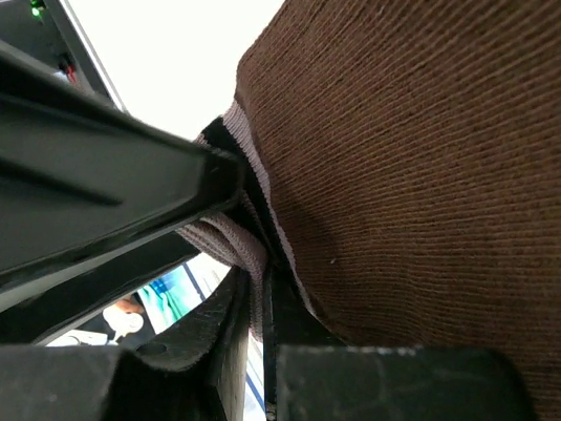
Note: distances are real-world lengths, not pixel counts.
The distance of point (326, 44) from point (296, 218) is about 4.8 cm.
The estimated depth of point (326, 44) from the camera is 7.7 cm.
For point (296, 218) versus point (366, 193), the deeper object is point (296, 218).
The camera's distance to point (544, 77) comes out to 5.0 cm.
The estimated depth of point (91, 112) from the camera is 10.3 cm.
